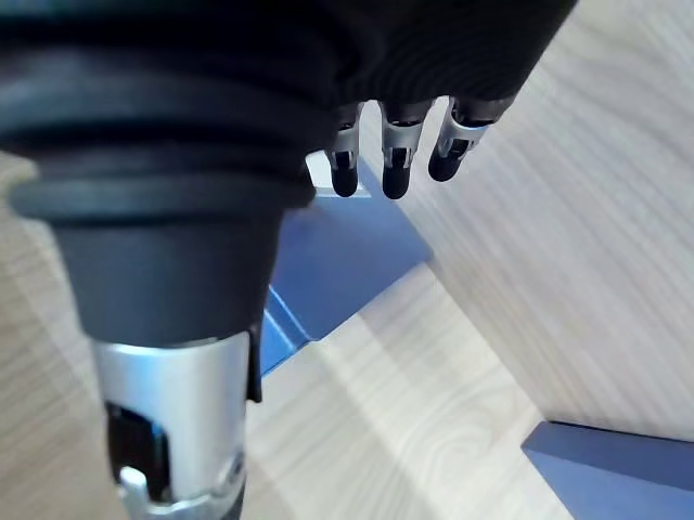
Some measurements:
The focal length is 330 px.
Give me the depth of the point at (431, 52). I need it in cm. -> It's about 6.1 centimetres away.
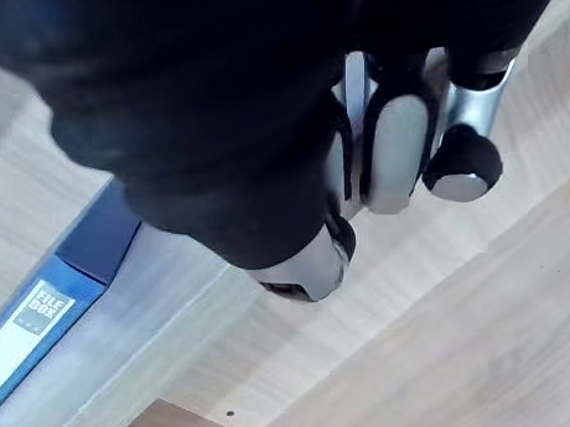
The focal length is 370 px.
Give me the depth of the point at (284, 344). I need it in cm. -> It's about 45.1 centimetres away.
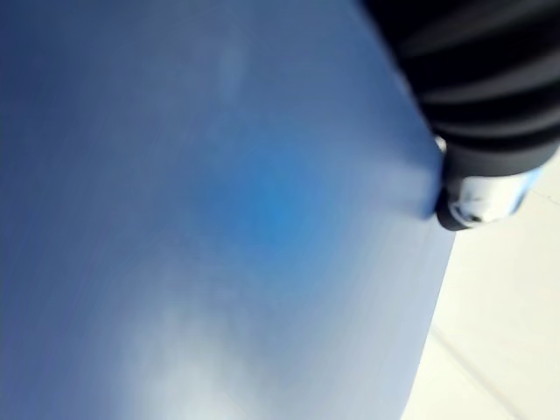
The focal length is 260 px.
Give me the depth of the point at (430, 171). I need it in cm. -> It's about 13.8 centimetres away.
